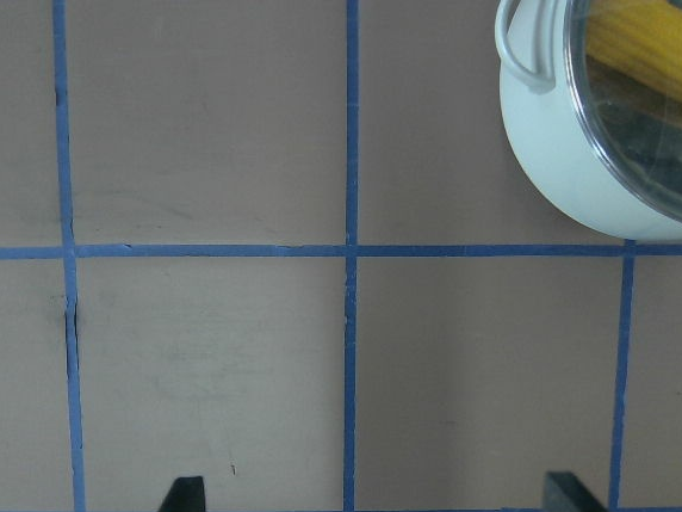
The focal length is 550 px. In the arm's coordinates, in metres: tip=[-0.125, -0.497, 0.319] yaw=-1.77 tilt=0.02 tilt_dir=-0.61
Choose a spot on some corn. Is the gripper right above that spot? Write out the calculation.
Corn: at (650, 41)
Where the gripper would land: (338, 322)
Offset right in the image ≈ 0.210 m
Offset up in the image ≈ 0.203 m
Image right, in the arm's axes = (cos(yaw), sin(yaw)) = (cos(-1.77), sin(-1.77)) = (-0.198, -0.980)
Image up, in the arm's axes = (-sin(yaw), cos(yaw)) = (0.980, -0.198)
Move = offset right * image right + offset up * image up = 0.210 * (-0.198, -0.980) + 0.203 * (0.980, -0.198) = (0.157, -0.246) m
Goal = tip + move = (-0.125, -0.497) + (0.157, -0.246) = (0.032, -0.743) m
Distance to move = sqrt(0.157^2 + (-0.246)^2) = 0.292 m
Lined up (within 0.02 m)? 0.292 >= 0.02, so no
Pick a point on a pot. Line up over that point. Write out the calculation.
Pot: at (605, 143)
Where the gripper would land: (338, 322)
Offset right in the image ≈ 0.158 m
Offset up in the image ≈ 0.127 m
Image right, in the arm's axes = (cos(yaw), sin(yaw)) = (cos(-1.77), sin(-1.77)) = (-0.198, -0.980)
Image up, in the arm's axes = (-sin(yaw), cos(yaw)) = (0.980, -0.198)
Move = offset right * image right + offset up * image up = 0.158 * (-0.198, -0.980) + 0.127 * (0.980, -0.198) = (0.093, -0.180) m
Goal = tip + move = (-0.125, -0.497) + (0.093, -0.180) = (-0.032, -0.677) m
Distance to move = sqrt(0.093^2 + (-0.180)^2) = 0.203 m
Lined up before moving (within 0.02 m)? 0.203 >= 0.02, so no
